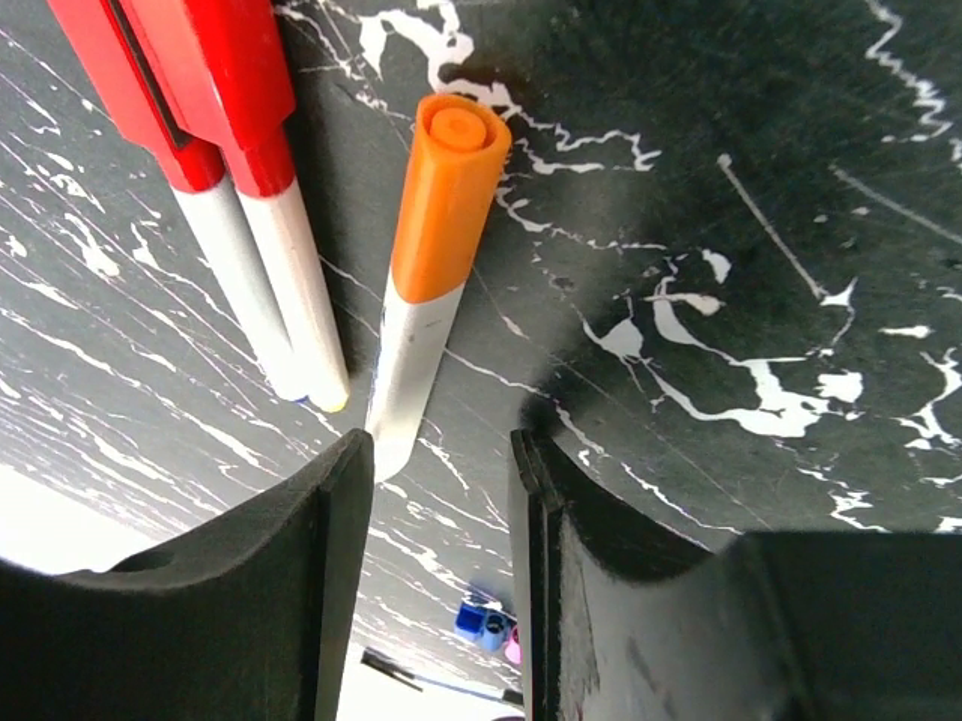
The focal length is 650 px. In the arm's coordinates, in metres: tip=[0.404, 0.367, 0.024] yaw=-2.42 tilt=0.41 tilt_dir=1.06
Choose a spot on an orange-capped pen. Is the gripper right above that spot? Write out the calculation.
Orange-capped pen: at (463, 134)
Going straight down, the gripper lands at: (454, 411)
Offset right in the picture ~ 0.006 m
Offset up in the picture ~ 0.085 m
Picture right, in the arm's axes = (cos(yaw), sin(yaw)) = (cos(-2.42), sin(-2.42)) = (-0.751, -0.661)
Picture up, in the arm's axes = (-sin(yaw), cos(yaw)) = (0.661, -0.751)
Move = offset right * picture right + offset up * picture up = 0.006 * (-0.751, -0.661) + 0.085 * (0.661, -0.751) = (0.052, -0.068) m
Goal = tip + move = (0.404, 0.367) + (0.052, -0.068) = (0.456, 0.299) m
Length of the move = sqrt(0.052**2 + (-0.068)**2) = 0.086 m
Lined up (within 0.02 m)? 0.086 >= 0.02, so no
